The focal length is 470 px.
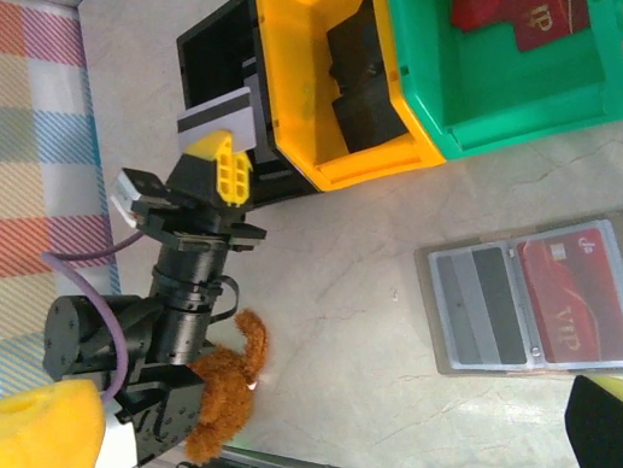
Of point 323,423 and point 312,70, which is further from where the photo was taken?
point 323,423

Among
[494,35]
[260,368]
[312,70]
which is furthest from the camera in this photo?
[260,368]

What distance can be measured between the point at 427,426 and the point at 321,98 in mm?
299

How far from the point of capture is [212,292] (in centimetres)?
39.8

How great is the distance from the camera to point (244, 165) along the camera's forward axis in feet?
1.33

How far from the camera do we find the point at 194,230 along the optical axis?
0.39 meters

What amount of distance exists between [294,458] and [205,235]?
11.34 inches

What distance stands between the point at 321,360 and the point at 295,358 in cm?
3.7

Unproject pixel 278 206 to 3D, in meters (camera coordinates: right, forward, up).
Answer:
(-0.034, 0.504, 0.029)

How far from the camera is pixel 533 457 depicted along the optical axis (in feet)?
1.13

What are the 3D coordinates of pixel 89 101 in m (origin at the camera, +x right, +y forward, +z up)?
(-0.388, 0.833, 0.231)

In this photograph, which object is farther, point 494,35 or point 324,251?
point 324,251

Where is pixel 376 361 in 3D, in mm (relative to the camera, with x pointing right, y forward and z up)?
(60, 434, -117)

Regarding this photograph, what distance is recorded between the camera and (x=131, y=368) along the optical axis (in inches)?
14.63

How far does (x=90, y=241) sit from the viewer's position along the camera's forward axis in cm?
80.2

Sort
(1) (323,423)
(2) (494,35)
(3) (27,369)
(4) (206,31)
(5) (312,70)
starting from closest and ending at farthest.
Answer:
(2) (494,35) < (5) (312,70) < (4) (206,31) < (1) (323,423) < (3) (27,369)

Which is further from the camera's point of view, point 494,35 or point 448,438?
point 448,438

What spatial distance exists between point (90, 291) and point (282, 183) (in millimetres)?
183

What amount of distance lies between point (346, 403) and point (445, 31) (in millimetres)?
343

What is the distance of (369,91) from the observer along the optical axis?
400 mm

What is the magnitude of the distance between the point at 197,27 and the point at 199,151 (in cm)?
14.4

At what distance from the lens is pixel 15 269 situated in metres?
0.71

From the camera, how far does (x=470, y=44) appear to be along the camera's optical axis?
34.4cm
